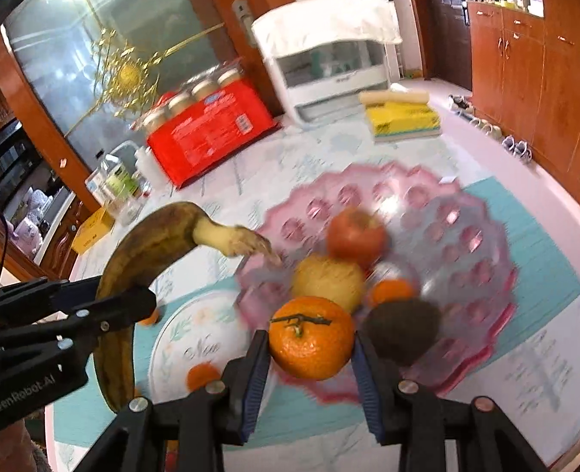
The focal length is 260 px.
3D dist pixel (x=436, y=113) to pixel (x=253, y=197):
38.1 centimeters
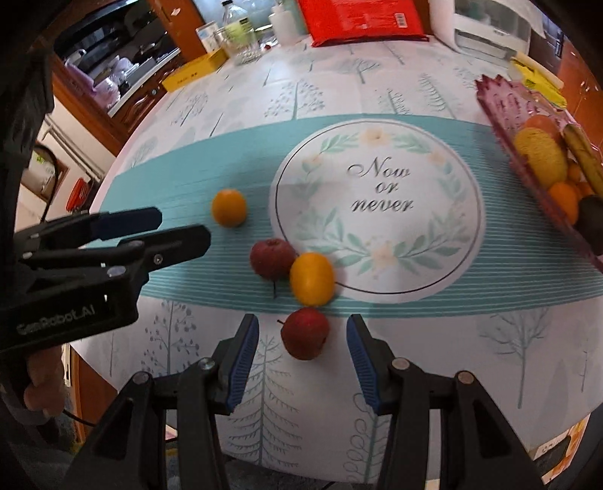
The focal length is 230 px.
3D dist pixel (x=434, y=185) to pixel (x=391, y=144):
6.5 centimeters
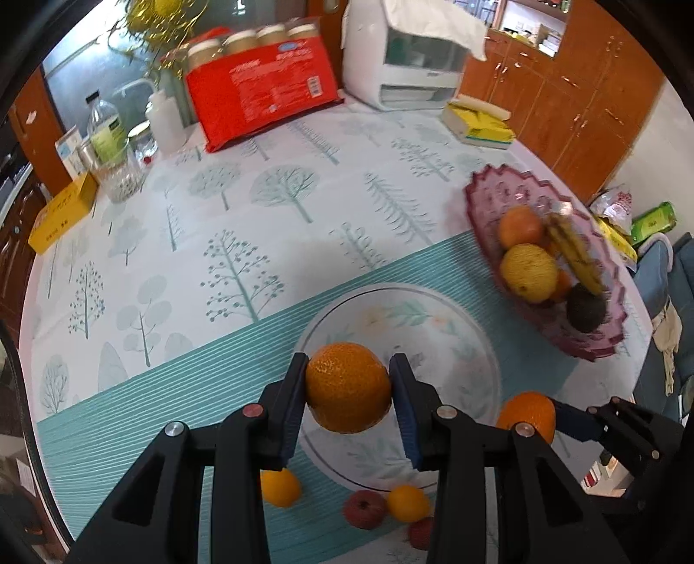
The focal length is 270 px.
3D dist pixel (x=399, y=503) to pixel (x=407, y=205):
32.8 centimeters
